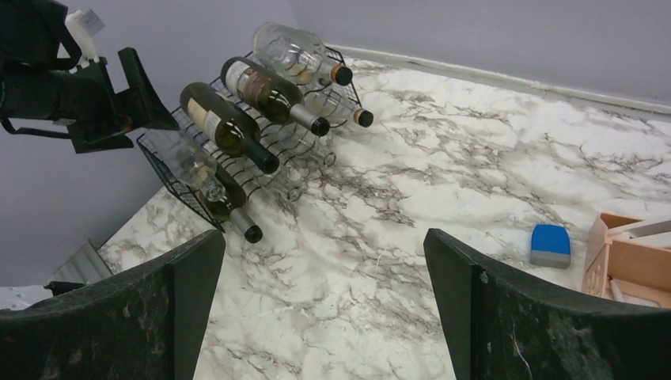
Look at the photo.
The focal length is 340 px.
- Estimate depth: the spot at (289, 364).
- 468 millimeters
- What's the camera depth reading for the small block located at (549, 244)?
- 431 millimeters
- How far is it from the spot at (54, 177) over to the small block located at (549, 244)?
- 854 millimeters
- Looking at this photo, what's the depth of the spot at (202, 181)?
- 614 millimeters
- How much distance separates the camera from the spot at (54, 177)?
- 658 millimeters
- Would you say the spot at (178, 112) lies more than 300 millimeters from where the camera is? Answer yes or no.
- yes
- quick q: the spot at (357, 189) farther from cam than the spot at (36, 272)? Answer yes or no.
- no
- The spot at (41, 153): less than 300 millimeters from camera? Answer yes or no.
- no
